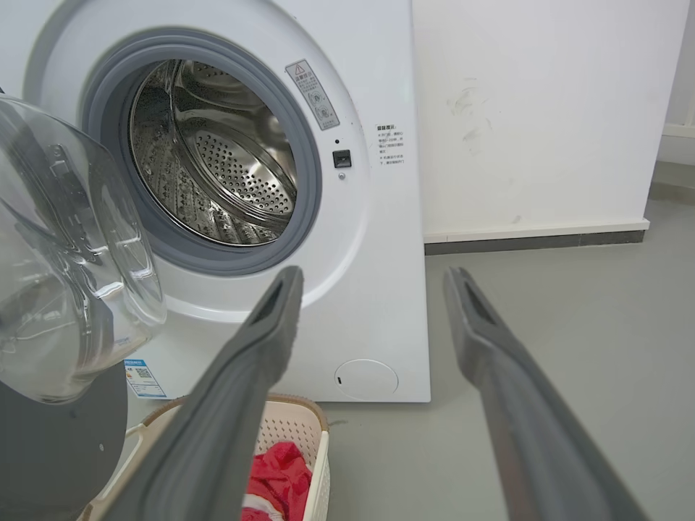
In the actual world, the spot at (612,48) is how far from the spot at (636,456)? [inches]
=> Around 35.4 in, point to point.
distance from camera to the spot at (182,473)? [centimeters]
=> Roughly 5.8 cm.
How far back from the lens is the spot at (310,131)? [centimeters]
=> Estimated at 45.4 cm.
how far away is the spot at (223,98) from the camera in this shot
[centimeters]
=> I'd estimate 81.1 cm.
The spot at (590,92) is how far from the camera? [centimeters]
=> Approximately 86.5 cm.
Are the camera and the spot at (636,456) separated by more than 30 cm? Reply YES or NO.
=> YES
